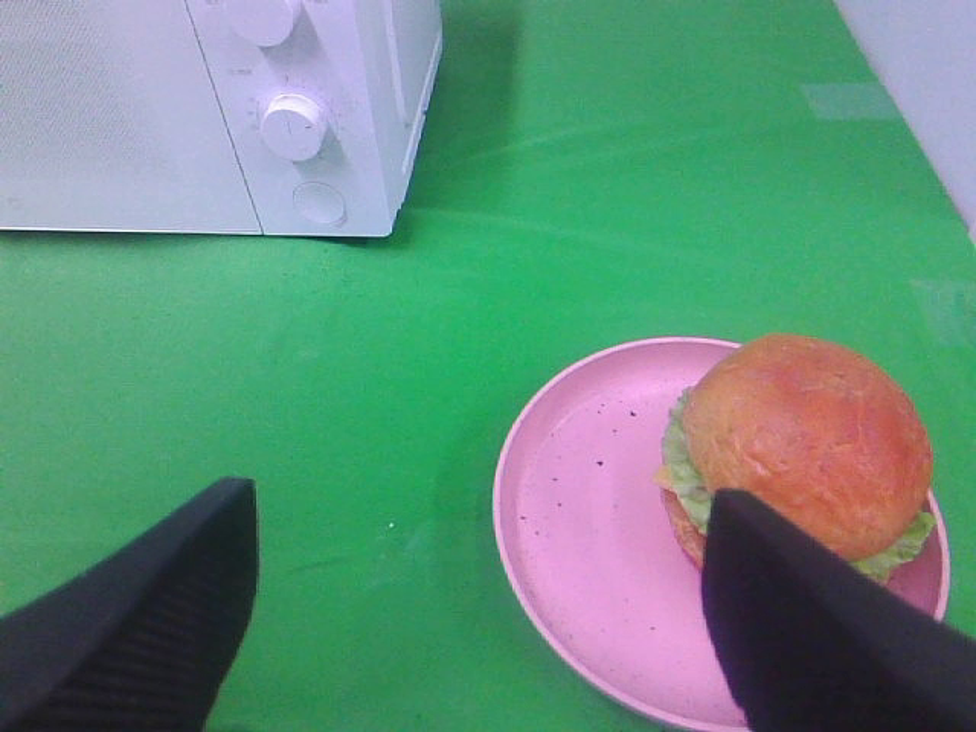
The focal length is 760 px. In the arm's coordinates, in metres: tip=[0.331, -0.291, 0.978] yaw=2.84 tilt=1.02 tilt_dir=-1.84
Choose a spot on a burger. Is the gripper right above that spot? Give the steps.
Burger: at (801, 443)
Going straight down, the gripper lands: below the image
Offset right in the image ~ 0.121 m
Offset up in the image ~ 0.105 m
Image right, in the arm's axes = (cos(yaw), sin(yaw)) = (cos(2.84), sin(2.84)) = (-0.955, 0.297)
Image up, in the arm's axes = (-sin(yaw), cos(yaw)) = (-0.297, -0.955)
Move = offset right * image right + offset up * image up = 0.121 * (-0.955, 0.297) + 0.105 * (-0.297, -0.955) = (-0.147, -0.064) m
Goal = tip + move = (0.331, -0.291) + (-0.147, -0.064) = (0.184, -0.355) m
Distance to move = sqrt((-0.147)**2 + (-0.064)**2) = 0.160 m
Lined up (within 0.02 m)? 0.160 >= 0.02, so no
